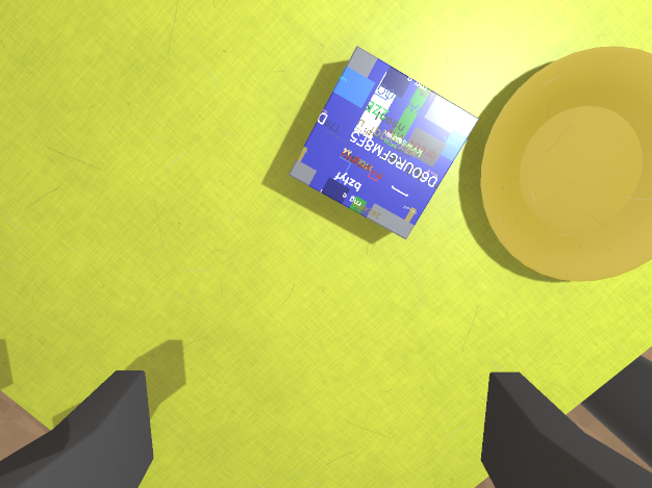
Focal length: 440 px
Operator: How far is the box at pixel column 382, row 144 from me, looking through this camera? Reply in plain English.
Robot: I'd say 26.1 cm.
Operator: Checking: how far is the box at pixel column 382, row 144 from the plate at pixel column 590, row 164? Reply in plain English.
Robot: Roughly 14.8 cm in a straight line.
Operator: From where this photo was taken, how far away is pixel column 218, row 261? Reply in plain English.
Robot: Somewhere near 30.8 cm.
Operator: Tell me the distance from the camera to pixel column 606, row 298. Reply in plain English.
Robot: Approximately 32.4 cm.
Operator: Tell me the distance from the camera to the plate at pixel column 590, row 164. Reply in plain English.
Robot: The plate at pixel column 590, row 164 sits about 30.1 cm away.
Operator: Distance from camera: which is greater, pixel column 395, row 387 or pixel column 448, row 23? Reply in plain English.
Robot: Farther: pixel column 395, row 387
